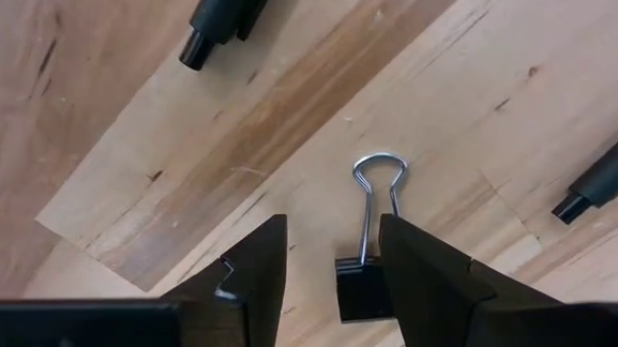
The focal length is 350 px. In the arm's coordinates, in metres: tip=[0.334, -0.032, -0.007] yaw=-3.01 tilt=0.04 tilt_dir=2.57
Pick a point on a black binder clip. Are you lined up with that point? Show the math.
Black binder clip: pixel (363, 282)
Going straight down, the gripper lands at: (338, 221)
Offset right in the picture ≈ 0.009 m
Offset up in the picture ≈ -0.018 m
Picture right, in the arm's axes = (cos(yaw), sin(yaw)) = (cos(-3.01), sin(-3.01)) = (-0.991, -0.131)
Picture up, in the arm's axes = (-sin(yaw), cos(yaw)) = (0.131, -0.991)
Move = offset right · picture right + offset up · picture up = 0.009 · (-0.991, -0.131) + (-0.018) · (0.131, -0.991) = (-0.011, 0.017) m
Target = tip + move = (0.334, -0.032) + (-0.011, 0.017) = (0.323, -0.015) m
Distance to move = √((-0.011)² + 0.017²) = 0.02025 m
Lined up (within 0.02 m)? 0.02025 ≥ 0.02, so no
